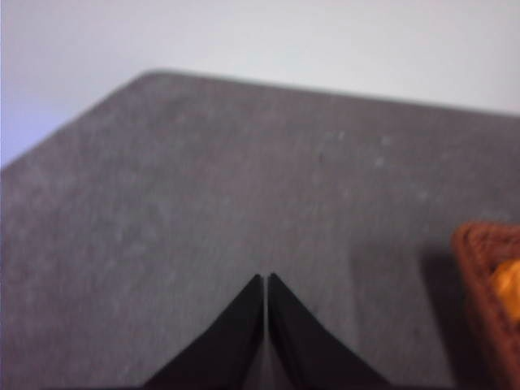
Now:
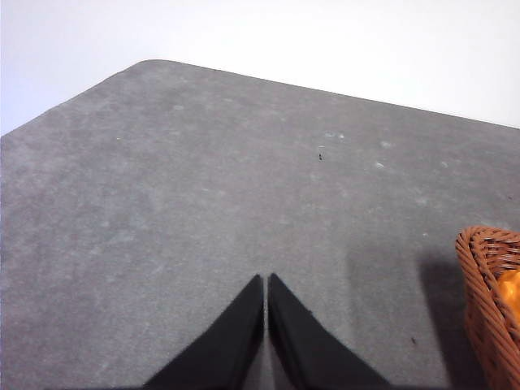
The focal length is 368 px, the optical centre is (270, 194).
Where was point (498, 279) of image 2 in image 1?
[494, 272]
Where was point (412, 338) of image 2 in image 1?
[415, 330]
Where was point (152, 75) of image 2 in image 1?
[154, 87]
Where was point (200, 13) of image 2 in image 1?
[197, 23]
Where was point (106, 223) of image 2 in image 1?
[120, 236]
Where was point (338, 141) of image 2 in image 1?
[338, 141]
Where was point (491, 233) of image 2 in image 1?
[486, 228]
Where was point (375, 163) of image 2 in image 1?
[375, 161]
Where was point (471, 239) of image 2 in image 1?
[465, 235]
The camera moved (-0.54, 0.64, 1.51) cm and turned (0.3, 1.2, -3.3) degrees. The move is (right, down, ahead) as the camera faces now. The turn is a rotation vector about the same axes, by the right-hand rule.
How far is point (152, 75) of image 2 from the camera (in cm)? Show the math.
In image 1: (154, 87)
Lens distortion: small
Without the rotation = (154, 87) rotated by (-0.3, -1.2, 3.3) degrees = (152, 82)
Shift in y = 82 - 75 = 7 px, too small to triangulate
Estimated depth ≈ 64.7 cm
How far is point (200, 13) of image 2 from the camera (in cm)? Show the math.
In image 1: (197, 23)
Lens distortion: small
Without the rotation = (197, 23) rotated by (-0.3, -1.2, 3.3) degrees = (199, 20)
Shift in y = 20 - 13 = 7 px, too small to triangulate
Estimated depth ≈ 68.0 cm
